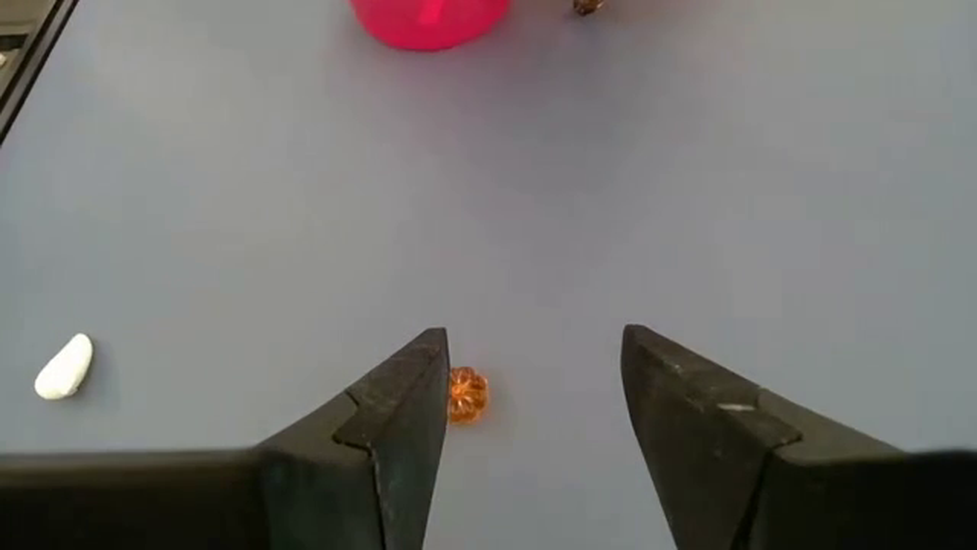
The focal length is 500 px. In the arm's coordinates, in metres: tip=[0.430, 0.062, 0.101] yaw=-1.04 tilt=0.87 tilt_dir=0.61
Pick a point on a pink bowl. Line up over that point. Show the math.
Pink bowl: at (412, 23)
Spot straight below the gripper: (531, 443)
Offset right in the image ≈ -0.056 m
Offset up in the image ≈ 0.221 m
Image right, in the arm's axes = (cos(yaw), sin(yaw)) = (cos(-1.04), sin(-1.04)) = (0.506, -0.862)
Image up, in the arm's axes = (-sin(yaw), cos(yaw)) = (0.862, 0.506)
Move = offset right * image right + offset up * image up = -0.056 * (0.506, -0.862) + 0.221 * (0.862, 0.506) = (0.162, 0.160) m
Goal = tip + move = (0.430, 0.062) + (0.162, 0.160) = (0.592, 0.222) m
Length of the move = sqrt(0.162^2 + 0.160^2) = 0.228 m
Lined up before the move (within 0.02 m)? 0.228 >= 0.02, so no
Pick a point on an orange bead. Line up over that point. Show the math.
Orange bead: at (469, 384)
Spot straight below the gripper: (531, 443)
Offset right in the image ≈ -0.024 m
Offset up in the image ≈ 0.022 m
Image right, in the arm's axes = (cos(yaw), sin(yaw)) = (cos(-1.04), sin(-1.04)) = (0.506, -0.862)
Image up, in the arm's axes = (-sin(yaw), cos(yaw)) = (0.862, 0.506)
Move = offset right * image right + offset up * image up = -0.024 * (0.506, -0.862) + 0.022 * (0.862, 0.506) = (0.007, 0.032) m
Goal = tip + move = (0.430, 0.062) + (0.007, 0.032) = (0.437, 0.094) m
Length of the move = sqrt(0.007^2 + 0.032^2) = 0.033 m
Lined up before the move (within 0.02 m)? 0.033 >= 0.02, so no
